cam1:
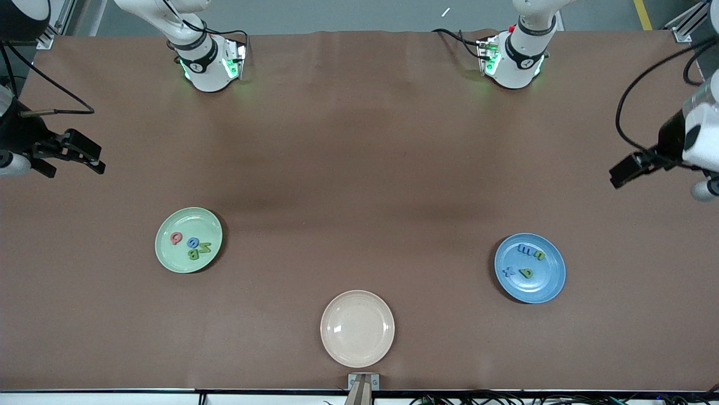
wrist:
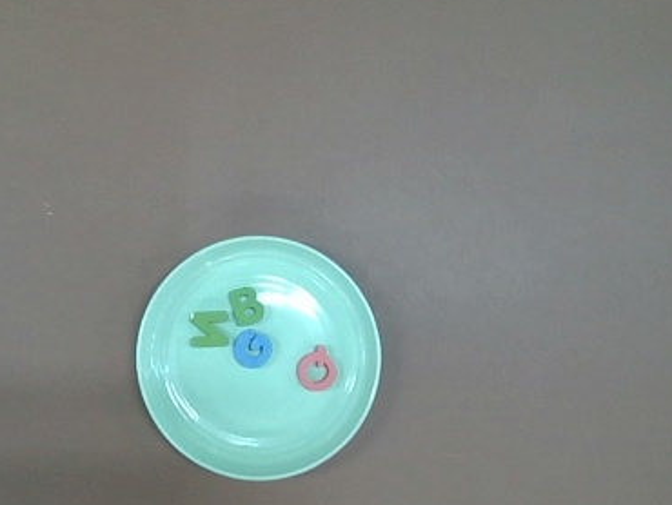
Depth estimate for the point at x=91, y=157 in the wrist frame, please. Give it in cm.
58.6 cm

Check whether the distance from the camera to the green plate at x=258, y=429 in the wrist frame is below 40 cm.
No

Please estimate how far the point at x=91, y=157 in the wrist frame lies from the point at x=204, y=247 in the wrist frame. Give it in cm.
12.3 cm

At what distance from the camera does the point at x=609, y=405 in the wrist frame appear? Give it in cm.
60.1 cm

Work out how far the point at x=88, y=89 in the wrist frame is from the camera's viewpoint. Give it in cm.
59.1 cm

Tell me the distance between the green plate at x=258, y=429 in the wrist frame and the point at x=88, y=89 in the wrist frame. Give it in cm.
32.0 cm

